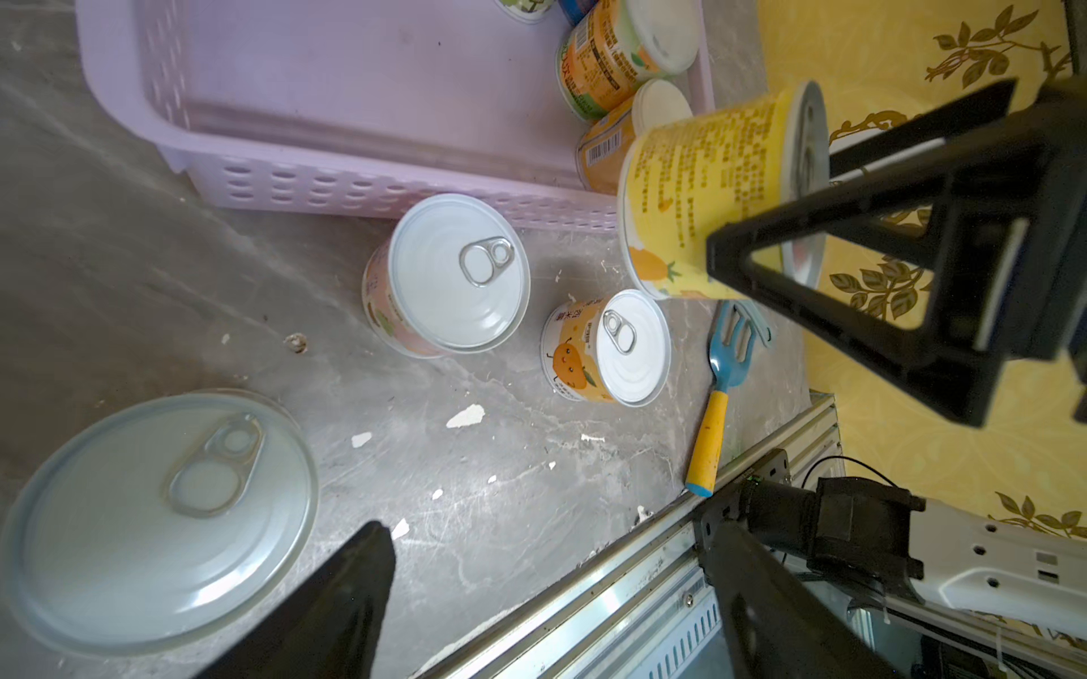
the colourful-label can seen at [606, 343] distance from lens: 24.8 centimeters.
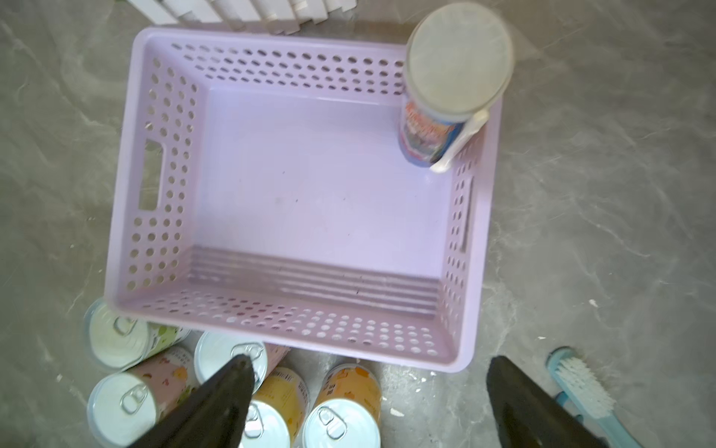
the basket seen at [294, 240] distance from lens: 30.8 centimeters.
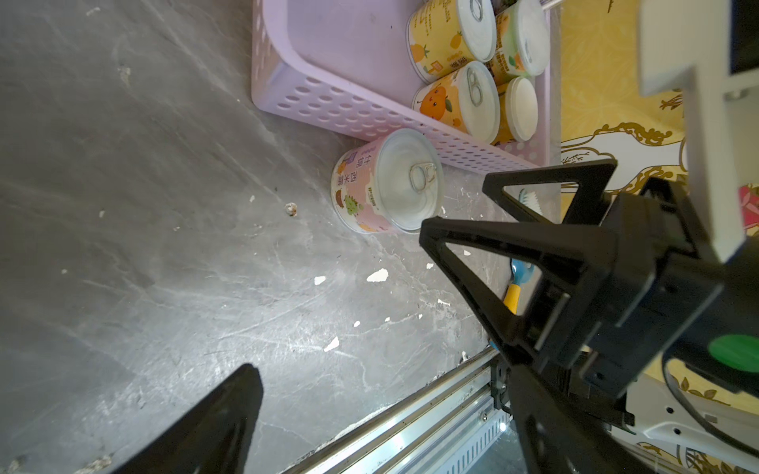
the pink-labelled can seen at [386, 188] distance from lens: 18.9 centimeters.
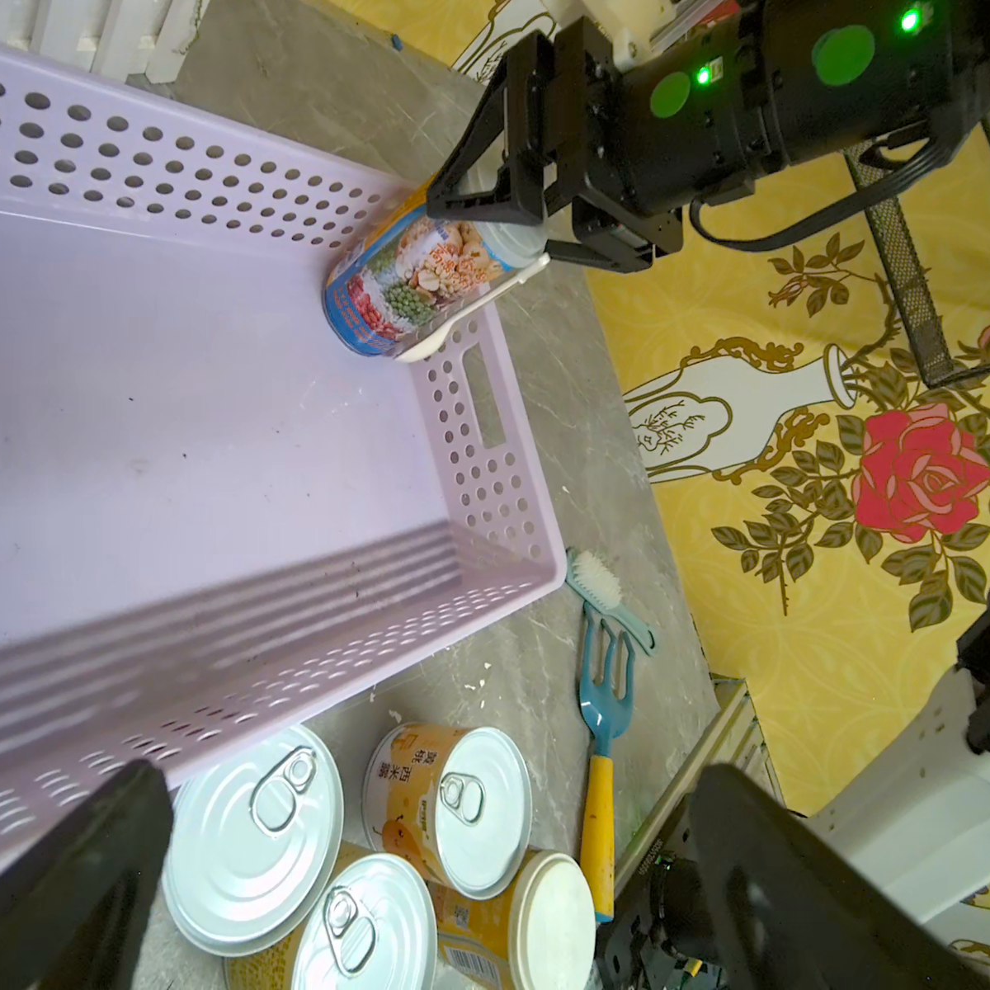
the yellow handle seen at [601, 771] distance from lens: 44.5 centimeters.
